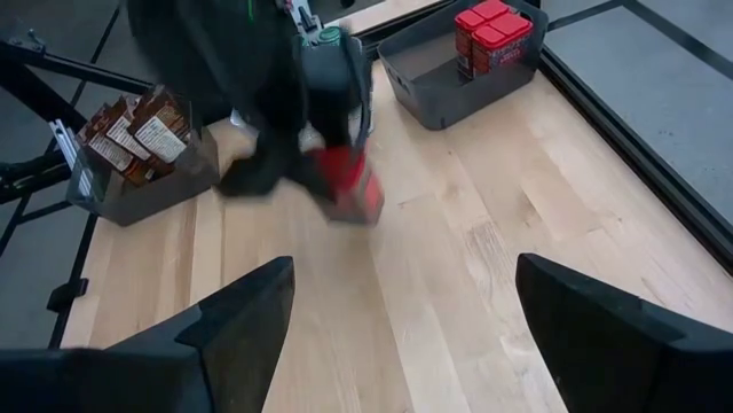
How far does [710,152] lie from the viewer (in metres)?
1.273

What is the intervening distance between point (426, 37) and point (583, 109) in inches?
10.07

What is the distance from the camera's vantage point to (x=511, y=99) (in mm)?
507

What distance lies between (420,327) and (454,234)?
0.110 metres

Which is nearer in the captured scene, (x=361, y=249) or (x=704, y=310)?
(x=704, y=310)

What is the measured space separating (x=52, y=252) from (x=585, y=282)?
96.47 inches

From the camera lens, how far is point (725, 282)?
316mm

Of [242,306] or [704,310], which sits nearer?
[242,306]

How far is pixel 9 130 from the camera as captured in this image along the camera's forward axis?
271.2 cm

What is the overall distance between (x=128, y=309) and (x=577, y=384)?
538mm

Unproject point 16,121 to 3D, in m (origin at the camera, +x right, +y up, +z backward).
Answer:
(-2.661, 0.653, -2.781)

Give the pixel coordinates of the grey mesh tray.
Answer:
[441, 79]

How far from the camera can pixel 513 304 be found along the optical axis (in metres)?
0.353

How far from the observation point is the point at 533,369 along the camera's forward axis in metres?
0.318

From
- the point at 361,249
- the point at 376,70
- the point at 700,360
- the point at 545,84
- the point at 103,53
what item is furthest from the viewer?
the point at 103,53

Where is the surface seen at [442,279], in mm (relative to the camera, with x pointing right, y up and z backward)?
(80, -76, -387)

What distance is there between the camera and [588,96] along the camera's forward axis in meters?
0.456

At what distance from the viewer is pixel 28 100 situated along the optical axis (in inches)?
21.97
